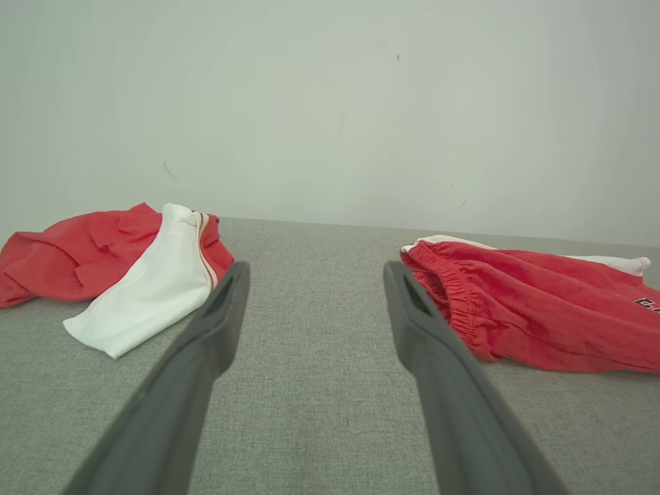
Compared with point (70, 154), is the shorts at (561, 309) closer to the camera? Return a boolean. True
Depth of point (456, 163) from the viewer, in mm? 628 millimetres or so.
What depth does the camera see point (83, 97) at, in mm? 530 millimetres, roughly.
how much behind point (399, 401) is point (68, 107)
(Unit: mm) by 314 millimetres
What's the distance from my viewpoint to point (80, 161), in mm? Around 571 millimetres.
Report the depth value at point (205, 185). (Unit: mm) Maybe 607 millimetres.
